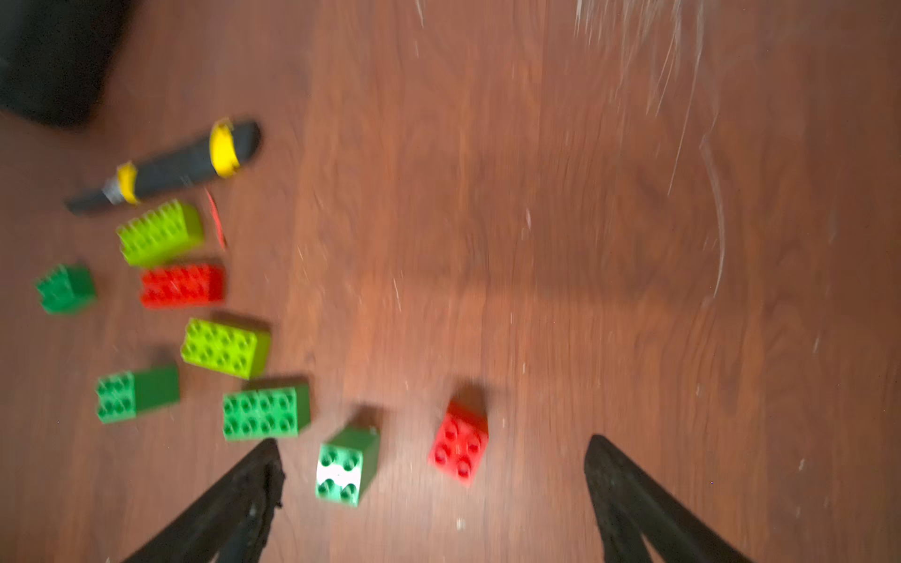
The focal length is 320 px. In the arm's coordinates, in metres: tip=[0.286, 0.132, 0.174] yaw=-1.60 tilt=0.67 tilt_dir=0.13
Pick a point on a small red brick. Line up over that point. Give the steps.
Small red brick: at (459, 446)
Going straight down, the gripper lands at: (461, 386)
Gap right in the image: about 0.000 m
Gap up in the image: about -0.033 m
Image right, in the arm's axes = (cos(yaw), sin(yaw)) = (cos(-1.60), sin(-1.60)) = (-0.029, -1.000)
Image up, in the arm's axes = (-sin(yaw), cos(yaw)) = (1.000, -0.029)
Move = gap right * image right + gap up * image up = 0.000 * (-0.029, -1.000) + (-0.033) * (1.000, -0.029) = (-0.033, 0.001) m
Goal = tip + move = (0.286, 0.132) + (-0.033, 0.001) = (0.253, 0.133) m
Length of the move = sqrt((-0.033)^2 + 0.001^2) = 0.033 m
Lined up to begin with (within 0.02 m)? 0.033 >= 0.02, so no
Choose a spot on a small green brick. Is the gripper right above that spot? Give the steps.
Small green brick: at (347, 463)
Going straight down, the gripper lands at: (461, 386)
Gap right in the image: about -0.076 m
Gap up in the image: about -0.045 m
Image right, in the arm's axes = (cos(yaw), sin(yaw)) = (cos(-1.60), sin(-1.60)) = (-0.029, -1.000)
Image up, in the arm's axes = (-sin(yaw), cos(yaw)) = (1.000, -0.029)
Move = gap right * image right + gap up * image up = -0.076 * (-0.029, -1.000) + (-0.045) * (1.000, -0.029) = (-0.043, 0.077) m
Goal = tip + move = (0.286, 0.132) + (-0.043, 0.077) = (0.243, 0.209) m
Length of the move = sqrt((-0.043)^2 + 0.077^2) = 0.088 m
Lined up (within 0.02 m)? 0.088 >= 0.02, so no
